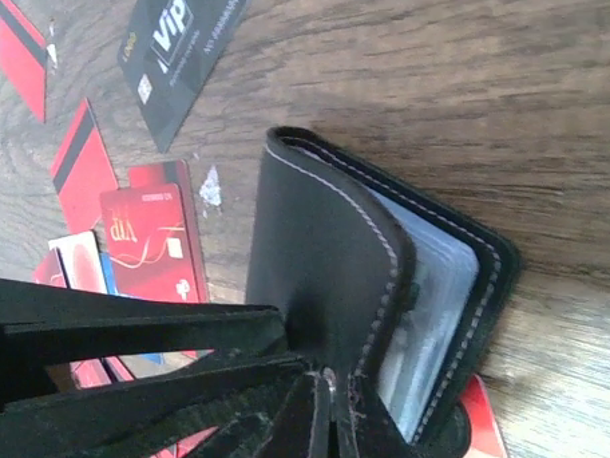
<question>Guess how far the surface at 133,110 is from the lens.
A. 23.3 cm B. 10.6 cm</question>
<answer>A. 23.3 cm</answer>
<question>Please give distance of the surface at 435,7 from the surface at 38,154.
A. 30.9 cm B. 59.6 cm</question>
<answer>A. 30.9 cm</answer>
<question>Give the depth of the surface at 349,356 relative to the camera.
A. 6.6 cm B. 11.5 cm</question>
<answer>B. 11.5 cm</answer>
